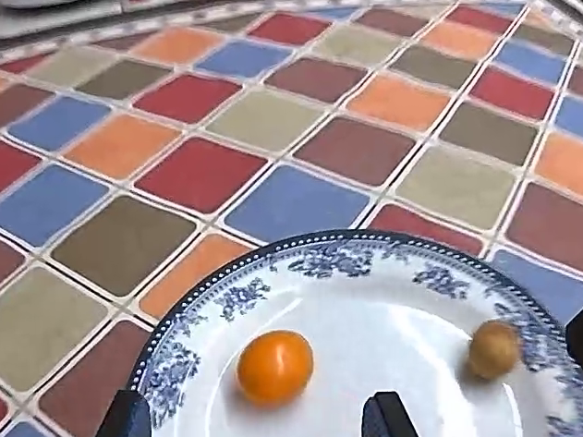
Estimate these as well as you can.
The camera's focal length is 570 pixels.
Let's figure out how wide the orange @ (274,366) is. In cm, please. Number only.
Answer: 3.3
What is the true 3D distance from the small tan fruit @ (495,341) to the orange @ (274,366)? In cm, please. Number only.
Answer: 10.2
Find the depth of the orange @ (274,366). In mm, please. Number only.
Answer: 238
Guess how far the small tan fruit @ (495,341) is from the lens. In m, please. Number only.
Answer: 0.243
